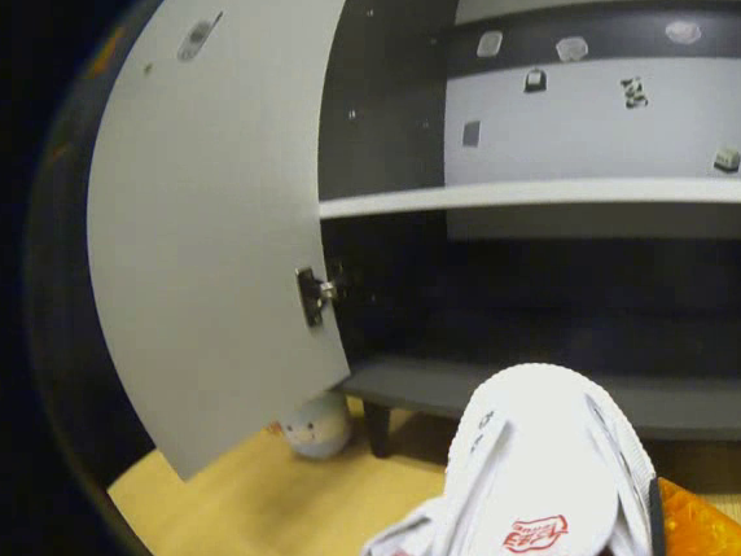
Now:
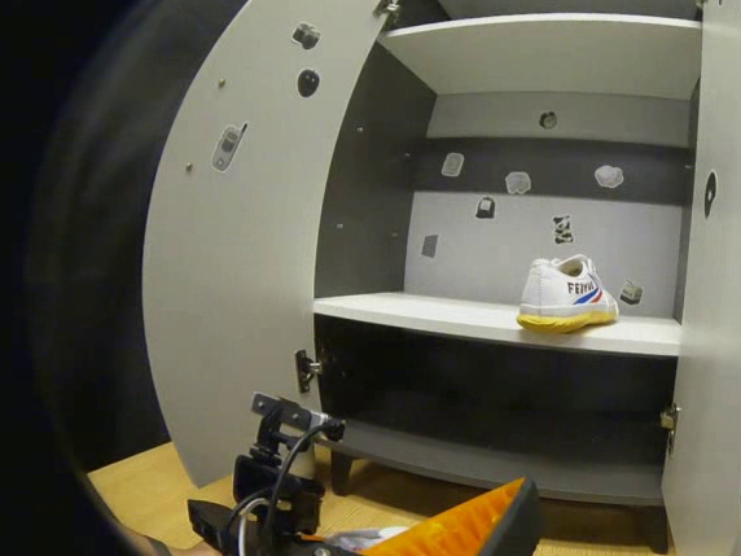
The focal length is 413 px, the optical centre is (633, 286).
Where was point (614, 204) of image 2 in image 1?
[693, 60]
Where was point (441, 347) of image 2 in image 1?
[497, 256]
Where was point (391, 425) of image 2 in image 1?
[441, 358]
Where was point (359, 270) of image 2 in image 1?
[384, 168]
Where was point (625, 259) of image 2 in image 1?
[714, 120]
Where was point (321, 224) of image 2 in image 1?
[326, 114]
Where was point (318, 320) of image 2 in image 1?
[326, 227]
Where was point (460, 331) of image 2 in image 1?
[518, 202]
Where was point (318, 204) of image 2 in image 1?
[319, 89]
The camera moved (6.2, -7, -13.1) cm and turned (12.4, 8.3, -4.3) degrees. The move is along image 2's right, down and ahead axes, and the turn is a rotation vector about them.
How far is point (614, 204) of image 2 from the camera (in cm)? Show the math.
Match in image 1: (693, 60)
Lens distortion: too large to triangulate
Depth by eye: about 69.4 cm
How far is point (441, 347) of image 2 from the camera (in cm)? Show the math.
Match in image 1: (497, 256)
Lens distortion: too large to triangulate
Depth by eye: about 67.3 cm
